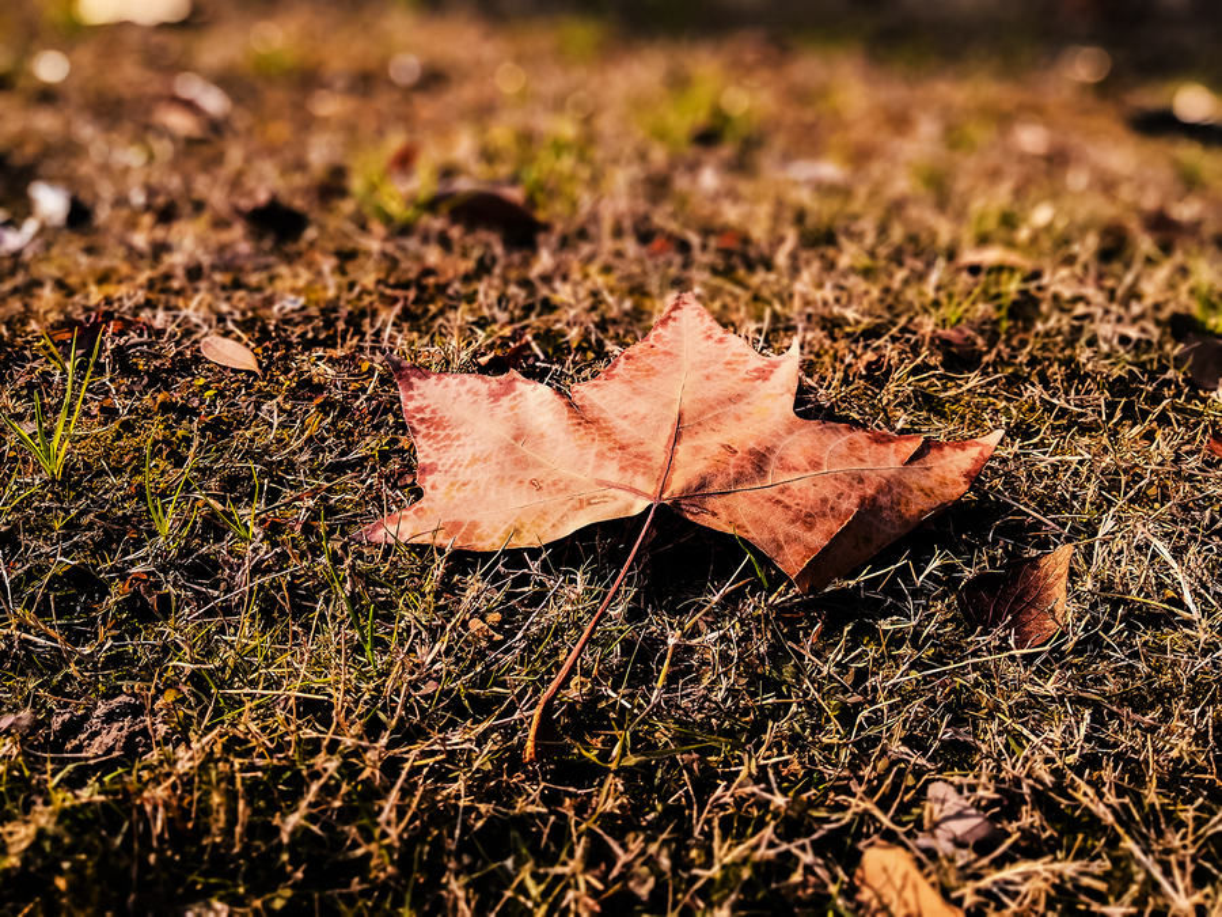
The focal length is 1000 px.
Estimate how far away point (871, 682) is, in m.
0.241
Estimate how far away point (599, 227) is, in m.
0.397
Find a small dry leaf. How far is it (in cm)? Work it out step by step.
Location: (489, 211)
Endpoints: (436, 193), (545, 228)
Size in the image = √((545 − 436)² + (228 − 193)²) = 114 px
Physical size ≈ 4.4 cm
Depth = focal length × physical size / size in the image = 1000 × 4.4 / 114 = 38.6 cm
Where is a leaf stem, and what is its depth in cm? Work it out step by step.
Location: (575, 655)
Endpoints: (523, 758), (656, 506)
Size in the image = √((656 − 523)² + (758 − 506)²) = 285 px
Physical size ≈ 6.5 cm
Depth = focal length × physical size / size in the image = 1000 × 6.5 / 285 = 22.8 cm
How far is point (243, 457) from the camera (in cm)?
27.2
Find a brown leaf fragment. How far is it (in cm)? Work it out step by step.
Location: (665, 457)
Endpoints: (416, 440), (975, 473)
Size in the image = √((975 − 416)² + (473 − 440)²) = 560 px
Physical size ≈ 13.8 cm
Depth = focal length × physical size / size in the image = 1000 × 13.8 / 560 = 24.6 cm
